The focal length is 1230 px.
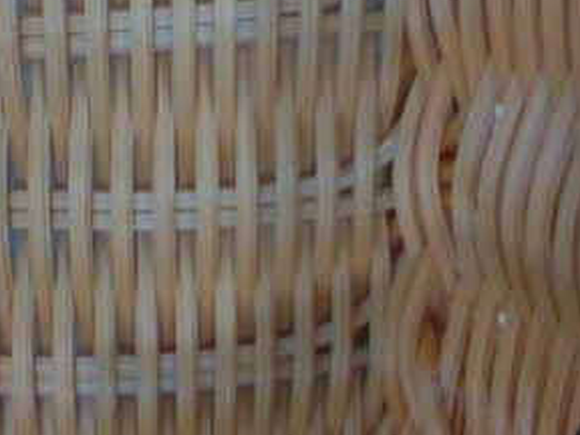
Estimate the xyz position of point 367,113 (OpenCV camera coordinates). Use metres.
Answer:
(0.010, -0.013, 0.154)

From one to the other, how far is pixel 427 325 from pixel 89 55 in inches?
2.13

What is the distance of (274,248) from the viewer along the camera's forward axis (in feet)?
0.515

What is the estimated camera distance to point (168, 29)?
0.500 ft

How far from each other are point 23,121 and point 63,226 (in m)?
0.015

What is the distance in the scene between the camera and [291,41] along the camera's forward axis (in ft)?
0.498

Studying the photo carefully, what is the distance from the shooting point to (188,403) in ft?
0.540

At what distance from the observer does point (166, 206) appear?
158mm

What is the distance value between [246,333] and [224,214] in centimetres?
1.7

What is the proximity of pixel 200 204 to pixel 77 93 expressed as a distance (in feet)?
0.069

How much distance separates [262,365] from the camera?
0.534 ft

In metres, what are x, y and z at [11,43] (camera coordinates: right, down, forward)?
(-0.035, -0.022, 0.155)

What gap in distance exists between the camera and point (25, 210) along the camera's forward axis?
0.160m

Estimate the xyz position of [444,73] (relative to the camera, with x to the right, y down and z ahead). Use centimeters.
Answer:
(1.8, -1.7, 14.7)

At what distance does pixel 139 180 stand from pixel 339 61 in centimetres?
3.0

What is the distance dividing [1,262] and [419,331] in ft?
0.183

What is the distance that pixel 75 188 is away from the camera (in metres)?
0.159

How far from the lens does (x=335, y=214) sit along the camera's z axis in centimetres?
15.6
